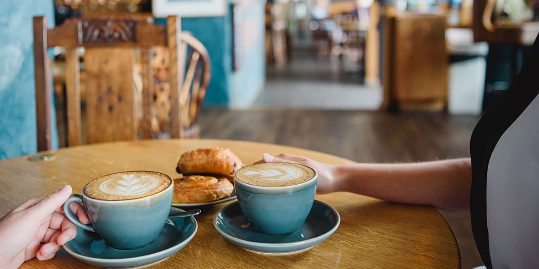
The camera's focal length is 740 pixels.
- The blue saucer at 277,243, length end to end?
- 14.4 cm
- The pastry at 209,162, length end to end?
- 9.6 cm
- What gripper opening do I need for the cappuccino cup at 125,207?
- 8.5 cm
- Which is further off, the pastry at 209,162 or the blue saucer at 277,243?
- The pastry
